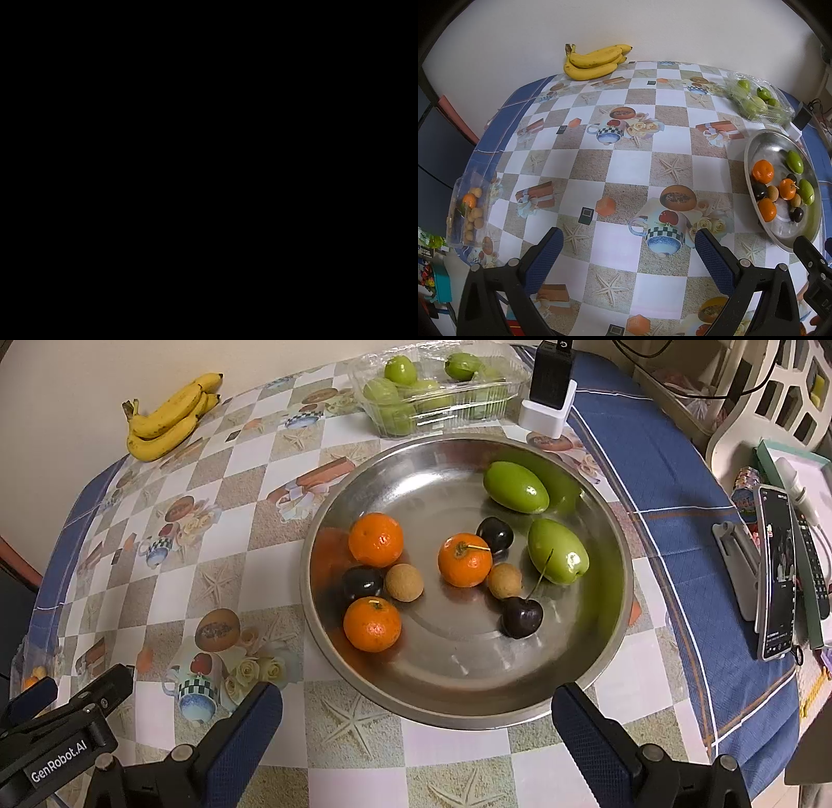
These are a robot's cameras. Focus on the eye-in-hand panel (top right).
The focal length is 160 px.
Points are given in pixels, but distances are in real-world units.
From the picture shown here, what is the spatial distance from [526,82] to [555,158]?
1.829 ft

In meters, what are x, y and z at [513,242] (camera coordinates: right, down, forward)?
(-0.211, 0.112, 0.221)

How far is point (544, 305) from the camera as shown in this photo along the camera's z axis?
0.168 metres

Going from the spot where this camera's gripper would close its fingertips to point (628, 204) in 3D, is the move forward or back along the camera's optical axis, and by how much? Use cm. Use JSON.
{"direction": "forward", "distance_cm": 9.6}

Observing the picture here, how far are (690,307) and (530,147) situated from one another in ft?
1.389

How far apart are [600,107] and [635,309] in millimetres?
380

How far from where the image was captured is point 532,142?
31.8 centimetres

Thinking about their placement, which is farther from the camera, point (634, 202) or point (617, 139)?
point (617, 139)

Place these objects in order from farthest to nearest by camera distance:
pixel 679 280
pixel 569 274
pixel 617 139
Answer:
pixel 617 139, pixel 569 274, pixel 679 280

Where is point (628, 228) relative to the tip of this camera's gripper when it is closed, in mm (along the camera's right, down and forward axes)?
(1, 29, 79)

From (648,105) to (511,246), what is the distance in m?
0.392

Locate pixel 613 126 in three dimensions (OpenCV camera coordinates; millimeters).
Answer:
(-28, -107, 293)

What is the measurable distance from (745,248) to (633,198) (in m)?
0.189

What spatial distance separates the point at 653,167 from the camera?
246mm

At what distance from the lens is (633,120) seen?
29.3cm

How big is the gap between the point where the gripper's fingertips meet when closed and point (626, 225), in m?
0.086

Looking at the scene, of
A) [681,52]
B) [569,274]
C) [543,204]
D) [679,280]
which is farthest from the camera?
[681,52]

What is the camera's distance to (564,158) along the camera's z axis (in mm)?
279

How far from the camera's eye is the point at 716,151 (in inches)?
9.53

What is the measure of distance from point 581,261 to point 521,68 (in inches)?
30.10

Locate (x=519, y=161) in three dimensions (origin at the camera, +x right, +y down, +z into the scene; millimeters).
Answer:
(-245, -46, 300)

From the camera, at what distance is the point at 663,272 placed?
0.179 m

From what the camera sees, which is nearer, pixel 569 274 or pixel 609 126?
pixel 569 274

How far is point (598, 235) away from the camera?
21.2 centimetres

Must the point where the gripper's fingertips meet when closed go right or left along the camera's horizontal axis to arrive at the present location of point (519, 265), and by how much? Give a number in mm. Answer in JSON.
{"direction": "left", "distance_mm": 56}

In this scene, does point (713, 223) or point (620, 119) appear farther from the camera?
point (620, 119)

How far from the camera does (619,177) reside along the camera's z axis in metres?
0.247
